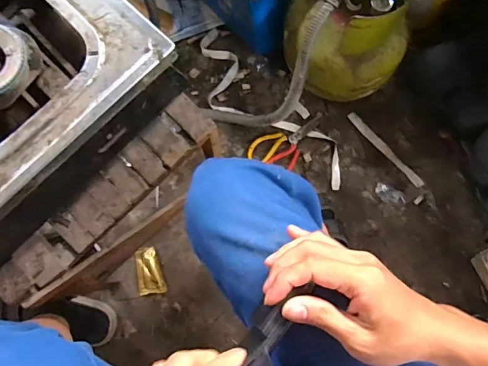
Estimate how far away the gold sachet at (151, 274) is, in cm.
82.6
